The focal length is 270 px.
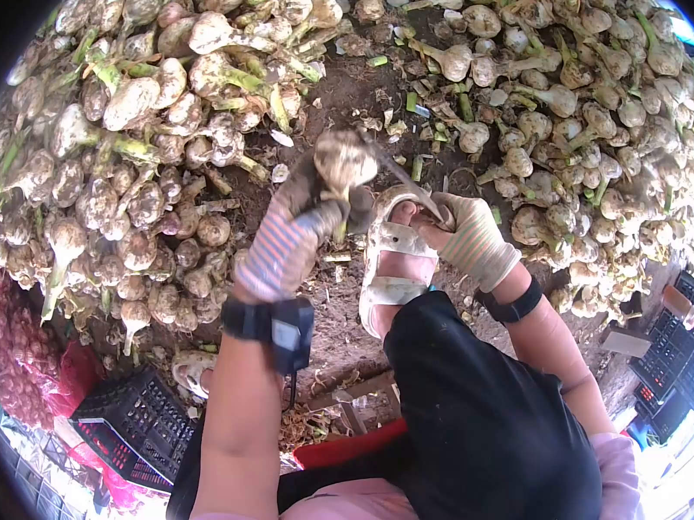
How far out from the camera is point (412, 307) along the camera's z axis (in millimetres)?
288

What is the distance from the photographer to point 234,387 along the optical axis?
0.21m

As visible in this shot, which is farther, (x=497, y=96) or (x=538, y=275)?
(x=538, y=275)

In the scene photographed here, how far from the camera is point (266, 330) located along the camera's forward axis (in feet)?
0.74

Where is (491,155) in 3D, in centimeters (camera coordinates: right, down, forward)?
(22.3, -16.8, 35.0)

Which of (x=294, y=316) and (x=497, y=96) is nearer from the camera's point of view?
(x=294, y=316)

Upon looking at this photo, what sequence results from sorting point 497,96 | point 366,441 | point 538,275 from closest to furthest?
point 497,96 < point 366,441 < point 538,275

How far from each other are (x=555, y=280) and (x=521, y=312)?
34.0 cm

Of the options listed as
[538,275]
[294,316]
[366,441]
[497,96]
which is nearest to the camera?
[294,316]

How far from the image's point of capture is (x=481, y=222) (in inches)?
9.55

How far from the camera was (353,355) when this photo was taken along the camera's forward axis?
0.50 metres

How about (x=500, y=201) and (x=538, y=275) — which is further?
(x=538, y=275)

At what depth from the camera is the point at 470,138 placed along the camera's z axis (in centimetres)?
31.0

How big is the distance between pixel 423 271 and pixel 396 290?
66 mm

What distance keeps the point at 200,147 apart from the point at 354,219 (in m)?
0.23

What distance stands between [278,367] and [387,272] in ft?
0.63

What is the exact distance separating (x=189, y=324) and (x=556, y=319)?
20.25 inches

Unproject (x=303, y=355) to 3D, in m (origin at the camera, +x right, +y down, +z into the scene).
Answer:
(-0.038, 0.082, 0.216)

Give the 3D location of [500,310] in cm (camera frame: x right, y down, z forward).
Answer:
(17.1, 5.6, 25.9)

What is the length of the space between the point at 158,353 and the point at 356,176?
608 millimetres

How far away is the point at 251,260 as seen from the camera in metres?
0.22

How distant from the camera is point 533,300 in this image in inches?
9.00

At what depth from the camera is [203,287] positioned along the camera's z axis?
366 mm
